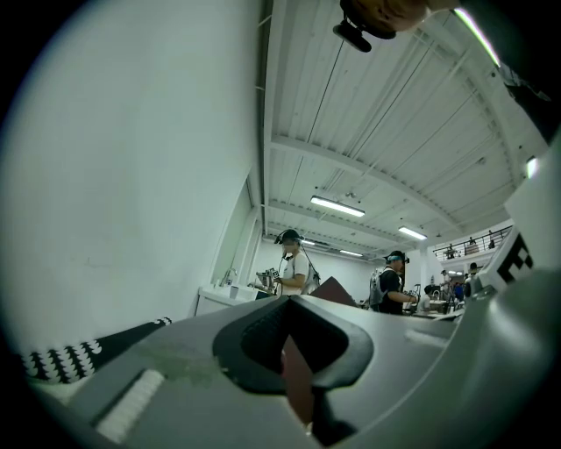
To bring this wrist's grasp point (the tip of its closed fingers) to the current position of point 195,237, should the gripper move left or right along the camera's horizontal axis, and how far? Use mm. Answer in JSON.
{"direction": "left", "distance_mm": 641}

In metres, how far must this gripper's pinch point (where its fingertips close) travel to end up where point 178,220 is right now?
0.801

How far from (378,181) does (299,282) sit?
71.83 inches

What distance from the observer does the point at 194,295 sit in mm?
892

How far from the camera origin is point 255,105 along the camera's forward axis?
116.1 cm

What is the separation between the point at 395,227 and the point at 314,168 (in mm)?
2934

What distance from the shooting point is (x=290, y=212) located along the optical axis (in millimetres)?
3335

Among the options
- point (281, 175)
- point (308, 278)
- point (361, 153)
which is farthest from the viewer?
point (281, 175)

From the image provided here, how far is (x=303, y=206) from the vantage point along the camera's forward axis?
3.300m

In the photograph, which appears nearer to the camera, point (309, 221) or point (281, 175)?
point (281, 175)

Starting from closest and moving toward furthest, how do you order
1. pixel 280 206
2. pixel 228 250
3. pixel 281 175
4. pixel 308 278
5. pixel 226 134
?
pixel 226 134 → pixel 308 278 → pixel 228 250 → pixel 281 175 → pixel 280 206

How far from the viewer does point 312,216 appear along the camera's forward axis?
3.335m

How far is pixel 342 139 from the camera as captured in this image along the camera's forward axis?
4.841ft

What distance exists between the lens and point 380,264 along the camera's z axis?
4.129 meters

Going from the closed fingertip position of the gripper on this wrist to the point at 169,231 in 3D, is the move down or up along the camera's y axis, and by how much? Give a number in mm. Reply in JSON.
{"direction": "up", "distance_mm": 36}

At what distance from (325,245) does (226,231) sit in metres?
3.279

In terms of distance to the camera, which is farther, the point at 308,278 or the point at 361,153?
the point at 361,153

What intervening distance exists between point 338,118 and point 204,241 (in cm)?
191.2

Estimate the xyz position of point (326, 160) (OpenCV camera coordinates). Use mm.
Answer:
(565, -910, 1645)

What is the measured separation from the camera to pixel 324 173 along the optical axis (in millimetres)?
2114

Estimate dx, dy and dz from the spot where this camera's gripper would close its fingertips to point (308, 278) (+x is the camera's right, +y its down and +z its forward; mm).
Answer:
(202, 409, 1039)

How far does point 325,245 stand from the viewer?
13.879ft

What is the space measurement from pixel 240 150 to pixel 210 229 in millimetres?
862

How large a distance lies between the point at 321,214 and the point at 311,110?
245.3 cm

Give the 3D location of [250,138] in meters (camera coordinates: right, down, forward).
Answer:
(-0.416, -1.076, 1.382)

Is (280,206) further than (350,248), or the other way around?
(350,248)

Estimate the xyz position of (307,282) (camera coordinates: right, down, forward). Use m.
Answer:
(0.200, 0.496, 1.127)
